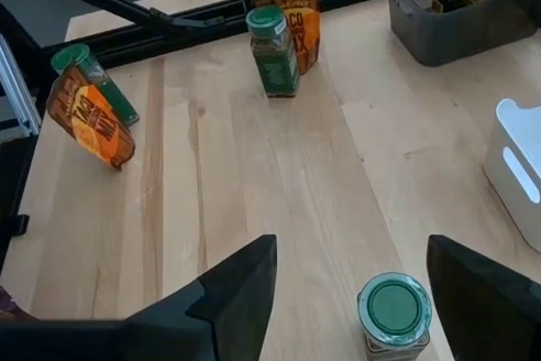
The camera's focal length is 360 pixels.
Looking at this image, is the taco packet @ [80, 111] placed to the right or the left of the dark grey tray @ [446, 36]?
Left.

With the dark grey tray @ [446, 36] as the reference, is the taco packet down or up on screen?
Down.

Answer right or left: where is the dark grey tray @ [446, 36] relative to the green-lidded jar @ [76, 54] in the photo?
Right.

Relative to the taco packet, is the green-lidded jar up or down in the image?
Up.

